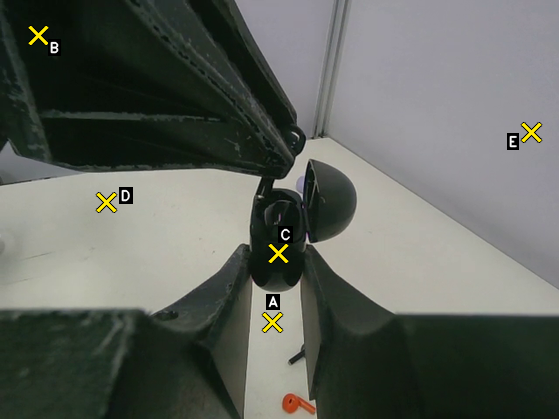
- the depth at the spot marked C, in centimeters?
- The camera is 11.6 cm from the spot marked C.
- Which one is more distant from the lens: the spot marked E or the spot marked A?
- It would be the spot marked E.
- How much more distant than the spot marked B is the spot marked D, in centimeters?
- The spot marked D is farther by 47.3 cm.
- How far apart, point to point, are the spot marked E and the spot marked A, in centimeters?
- The distance is about 47.0 cm.
